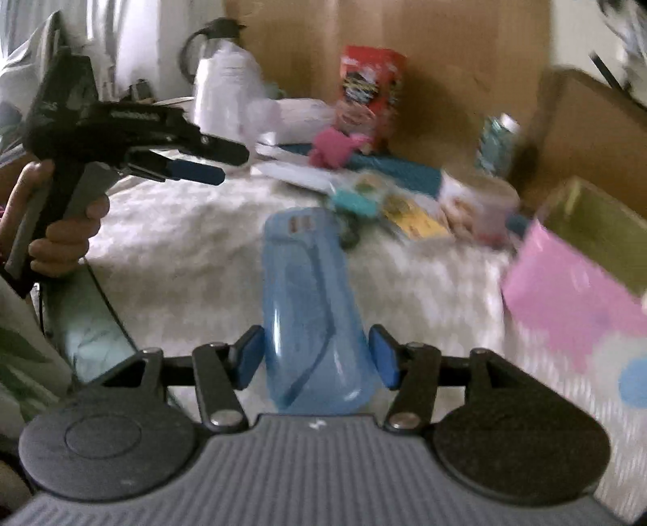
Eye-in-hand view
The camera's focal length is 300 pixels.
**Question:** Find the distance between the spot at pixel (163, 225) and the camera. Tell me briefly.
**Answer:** 26.0 cm, roughly.

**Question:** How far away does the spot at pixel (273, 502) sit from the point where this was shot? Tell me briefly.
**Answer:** Roughly 3.7 cm from the viewpoint.

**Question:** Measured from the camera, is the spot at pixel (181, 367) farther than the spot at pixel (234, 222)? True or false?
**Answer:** False.

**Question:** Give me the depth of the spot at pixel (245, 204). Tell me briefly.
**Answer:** Looks like 29.6 cm.

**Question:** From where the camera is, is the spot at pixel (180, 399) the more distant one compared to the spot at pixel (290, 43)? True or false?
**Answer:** False.

